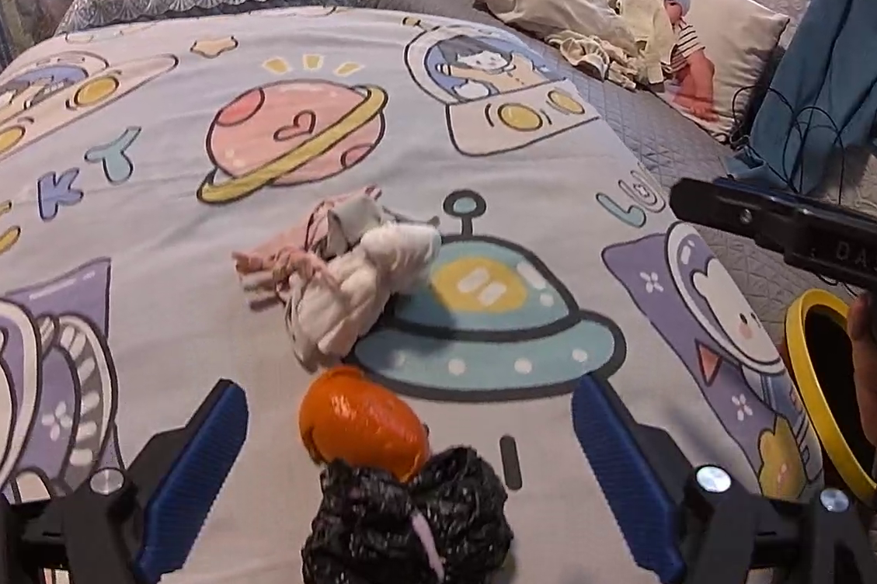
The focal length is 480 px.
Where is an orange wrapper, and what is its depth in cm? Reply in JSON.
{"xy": [363, 425], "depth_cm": 18.8}
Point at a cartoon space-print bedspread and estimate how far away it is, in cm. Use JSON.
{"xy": [161, 165], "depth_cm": 32.1}
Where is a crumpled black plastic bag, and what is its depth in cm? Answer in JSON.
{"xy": [409, 537], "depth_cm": 13.7}
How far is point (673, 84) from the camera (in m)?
0.96
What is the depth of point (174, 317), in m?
0.24
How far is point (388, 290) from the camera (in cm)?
24.2
